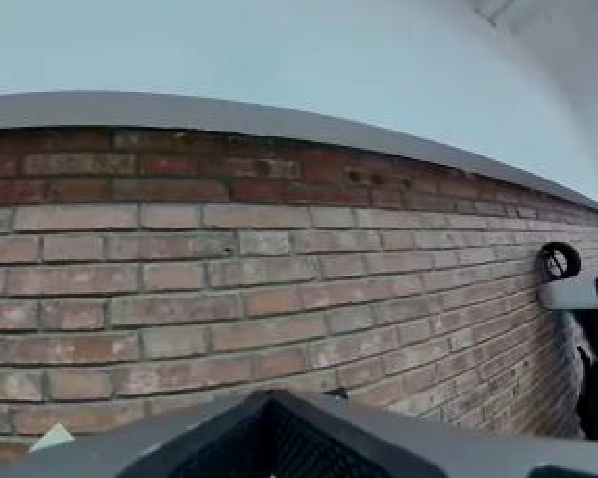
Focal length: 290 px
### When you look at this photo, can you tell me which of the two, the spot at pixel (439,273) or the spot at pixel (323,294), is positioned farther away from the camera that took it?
The spot at pixel (439,273) is further.

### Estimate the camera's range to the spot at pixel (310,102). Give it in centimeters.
It's about 55.6 cm away.

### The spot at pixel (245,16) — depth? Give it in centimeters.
Its depth is about 56.3 cm.

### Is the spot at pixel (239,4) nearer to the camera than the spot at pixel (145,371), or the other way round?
The spot at pixel (145,371), it seems.

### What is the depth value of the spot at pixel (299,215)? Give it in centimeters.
Approximately 63.6 cm.

